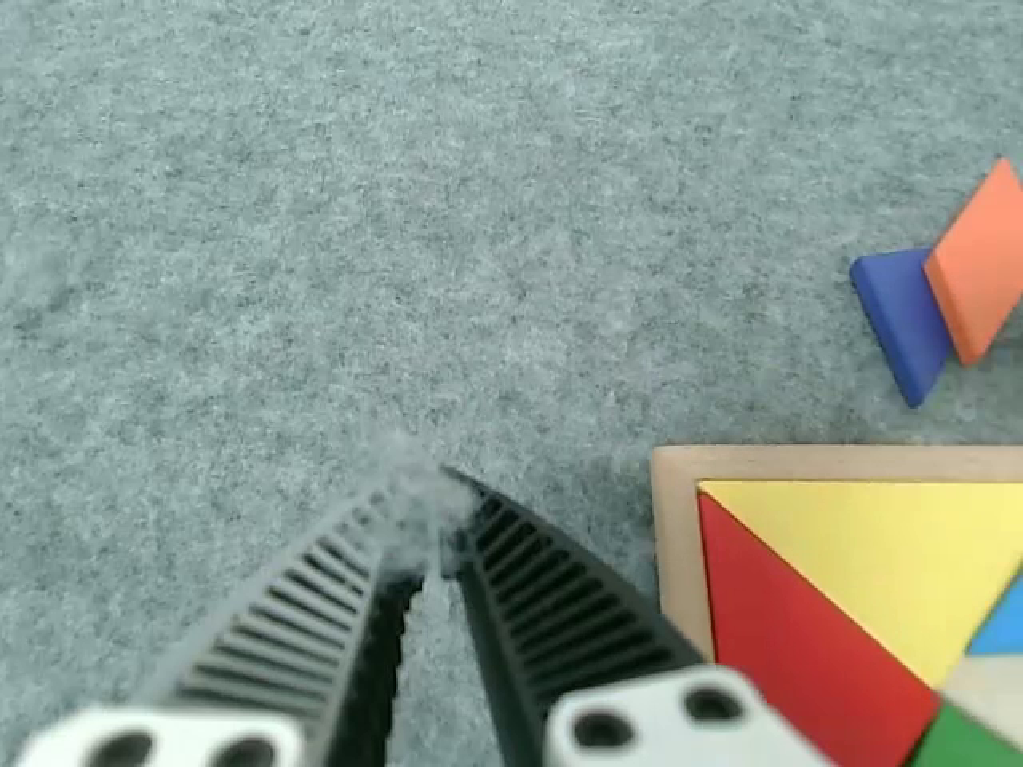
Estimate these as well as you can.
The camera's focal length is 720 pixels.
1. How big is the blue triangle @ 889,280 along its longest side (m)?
approx. 0.043 m
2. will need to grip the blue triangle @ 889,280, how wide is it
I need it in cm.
approx. 1.8 cm
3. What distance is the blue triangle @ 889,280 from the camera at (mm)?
approx. 204 mm
